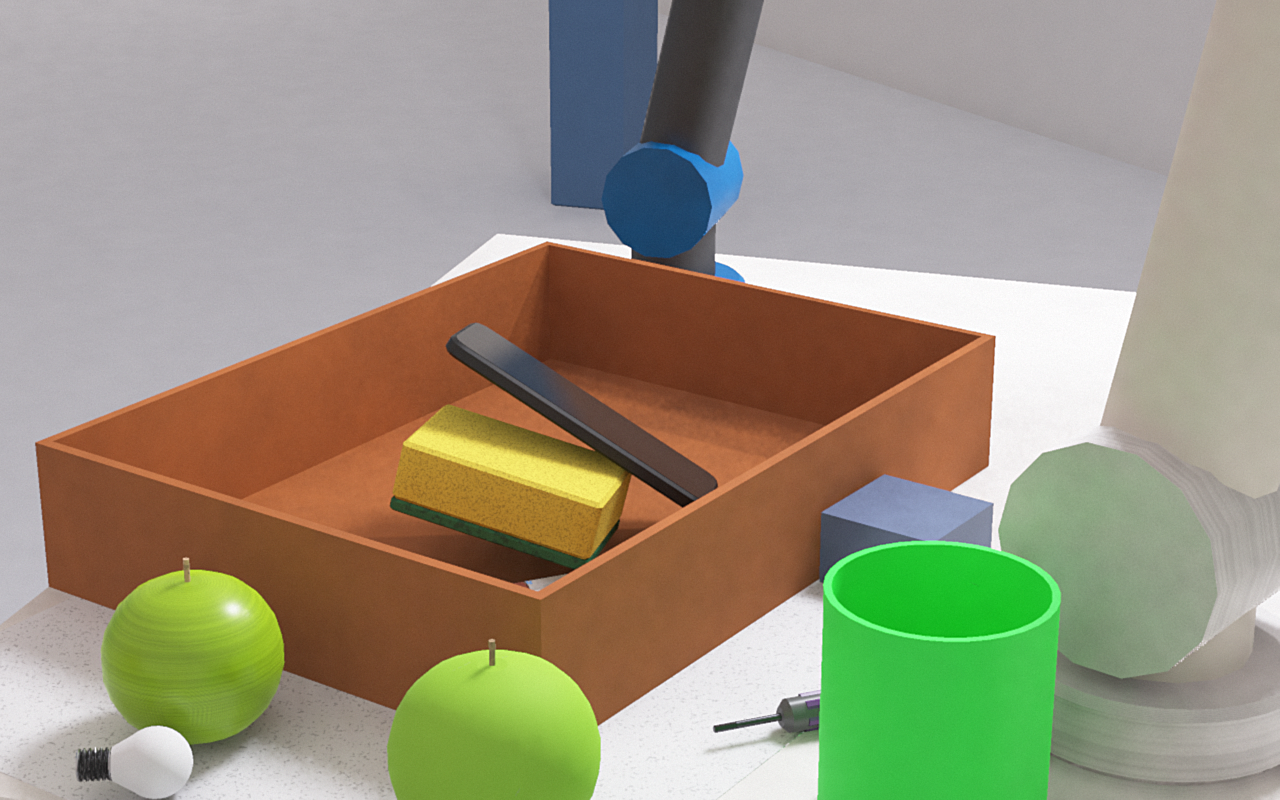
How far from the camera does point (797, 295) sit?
1.349m

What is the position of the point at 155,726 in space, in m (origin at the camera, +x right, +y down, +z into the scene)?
(-0.196, 0.132, 0.977)

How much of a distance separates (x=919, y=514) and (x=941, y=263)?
8.645 ft

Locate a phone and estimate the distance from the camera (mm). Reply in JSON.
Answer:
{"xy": [580, 414], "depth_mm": 1174}

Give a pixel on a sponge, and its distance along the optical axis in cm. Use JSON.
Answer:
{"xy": [510, 487], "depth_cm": 113.4}

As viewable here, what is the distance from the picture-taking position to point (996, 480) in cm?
129.4

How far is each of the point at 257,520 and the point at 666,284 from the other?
39.8 cm

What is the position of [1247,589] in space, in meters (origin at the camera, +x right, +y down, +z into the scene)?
(0.245, 0.076, 0.972)

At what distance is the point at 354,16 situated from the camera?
551.5cm

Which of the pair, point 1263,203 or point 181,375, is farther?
point 181,375

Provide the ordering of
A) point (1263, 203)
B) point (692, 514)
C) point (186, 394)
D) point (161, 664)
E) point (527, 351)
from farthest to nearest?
point (527, 351), point (186, 394), point (692, 514), point (161, 664), point (1263, 203)

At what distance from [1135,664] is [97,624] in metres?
0.478

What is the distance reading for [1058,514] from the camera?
38.76 inches

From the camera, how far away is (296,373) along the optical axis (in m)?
1.276

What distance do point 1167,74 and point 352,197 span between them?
1423 mm

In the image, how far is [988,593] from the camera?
0.970m

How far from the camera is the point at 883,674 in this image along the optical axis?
35.49 inches

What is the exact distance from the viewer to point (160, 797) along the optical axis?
97.2 cm

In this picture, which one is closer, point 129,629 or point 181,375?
point 129,629
